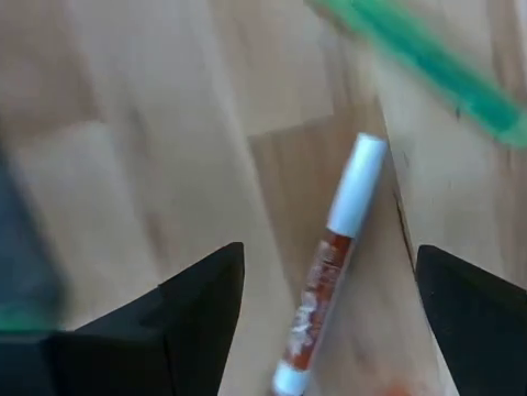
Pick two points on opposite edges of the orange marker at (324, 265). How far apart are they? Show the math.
True size ~ 1.0 cm
Edges: (313, 261), (343, 272)
Apparent size = sqrt((343 - 313)**2 + (272 - 261)**2) = 32 px
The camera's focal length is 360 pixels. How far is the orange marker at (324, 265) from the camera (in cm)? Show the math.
Depth = focal length * true size / apparent size = 360 * 1.0 / 32 = 11.2 cm
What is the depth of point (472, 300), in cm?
7.9
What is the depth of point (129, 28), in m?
0.111
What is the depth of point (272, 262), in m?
0.120
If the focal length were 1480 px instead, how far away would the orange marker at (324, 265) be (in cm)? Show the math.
Depth = focal length * true size / apparent size = 1480 * 1.0 / 32 = 46.2 cm
